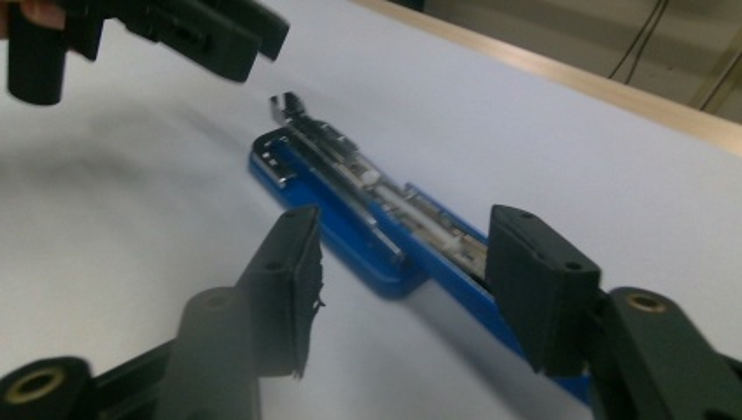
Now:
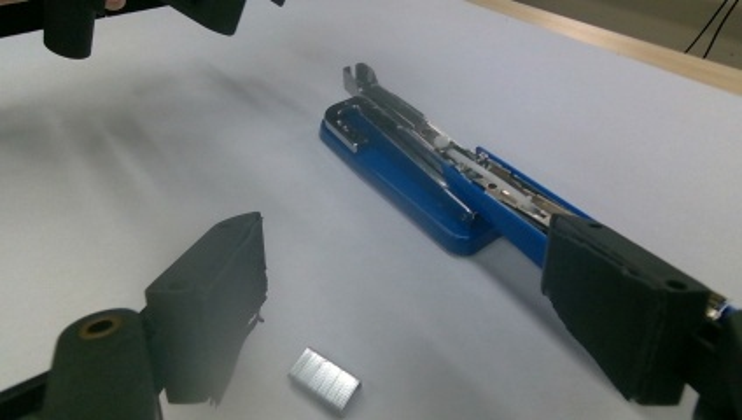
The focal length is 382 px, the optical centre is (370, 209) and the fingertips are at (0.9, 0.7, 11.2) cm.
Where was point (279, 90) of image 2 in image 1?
[208, 120]
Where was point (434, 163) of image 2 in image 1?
[363, 200]
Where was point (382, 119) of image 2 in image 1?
[310, 153]
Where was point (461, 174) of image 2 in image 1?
[389, 213]
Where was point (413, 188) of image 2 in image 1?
[342, 226]
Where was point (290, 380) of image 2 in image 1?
out of view
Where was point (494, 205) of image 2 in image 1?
[422, 247]
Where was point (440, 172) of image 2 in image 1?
[368, 210]
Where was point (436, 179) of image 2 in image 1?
[365, 217]
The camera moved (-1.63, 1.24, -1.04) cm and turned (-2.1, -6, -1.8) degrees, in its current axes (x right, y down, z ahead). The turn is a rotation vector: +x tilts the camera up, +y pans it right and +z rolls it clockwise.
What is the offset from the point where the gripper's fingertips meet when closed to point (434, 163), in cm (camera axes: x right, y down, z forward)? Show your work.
Same point in image 1: (363, 200)
Lens distortion: small
Corrected for the turn = (363, 200) rotated by (2.1, 6, 1.8) degrees = (404, 186)
Disparity in x = 404 - 434 = -30 px
Pixels from centre = 404 - 370 = 34 px
Depth = (focal length × move right - pixels from centre × move ahead) / disparity = (382 × (-1.63) - 34 × (-1.04)) / (-30) = (-622.66 - (-35.36)) / (-30) = -587.3 / (-30) = 19.6 cm
Right of the camera = (x - centre x) × depth / focal length = (434 - 370) × 19.6 / 382 = 3.3 cm
Down from the camera = (y - centre y) × depth / focal length = (163 - 209) × 19.6 / 382 = -2.4 cm
Offset = (right, down, depth) - fingertips = (3.3, -2.4, 19.6) - (0.9, 0.7, 11.2) = (2.4, -3.1, 8.4) cm
Between the fingers? no
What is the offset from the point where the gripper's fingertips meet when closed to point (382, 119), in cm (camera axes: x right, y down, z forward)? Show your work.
Same point in image 1: (310, 153)
Lens distortion: small
Corrected for the turn = (310, 153) rotated by (2.1, 6, 1.8) degrees = (352, 138)
Disparity in x = 352 - 382 = -30 px
Pixels from centre = 352 - 370 = -18 px
Depth = (focal length × move right - pixels from centre × move ahead) / disparity = (382 × (-1.63) - (-18) × (-1.04)) / (-30) = (-622.66 - 18.72) / (-30) = -641.38 / (-30) = 21.4 cm
Right of the camera = (x - centre x) × depth / focal length = (382 - 370) × 21.4 / 382 = 0.7 cm
Down from the camera = (y - centre y) × depth / focal length = (119 - 209) × 21.4 / 382 = -5.0 cm
Offset = (right, down, depth) - fingertips = (0.7, -5.0, 21.4) - (0.9, 0.7, 11.2) = (-0.2, -5.7, 10.2) cm
Between the fingers? no
